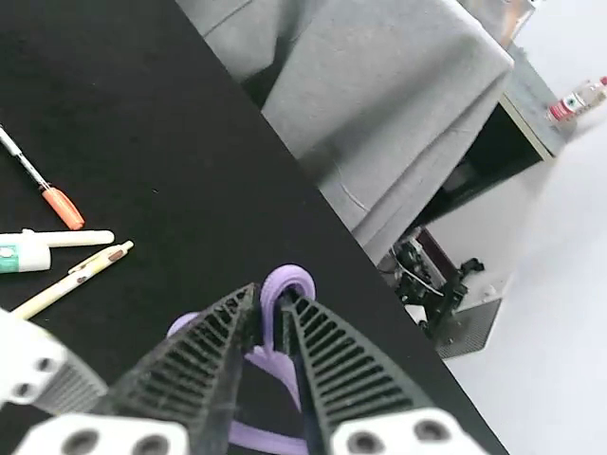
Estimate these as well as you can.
Seen from the camera, point (474, 250) lies at a depth of 6.3 ft.
From the camera's viewpoint, the farther of point (354, 19) and point (575, 20) is point (575, 20).
Of point (599, 193) and point (141, 324), the shallower in depth is point (141, 324).
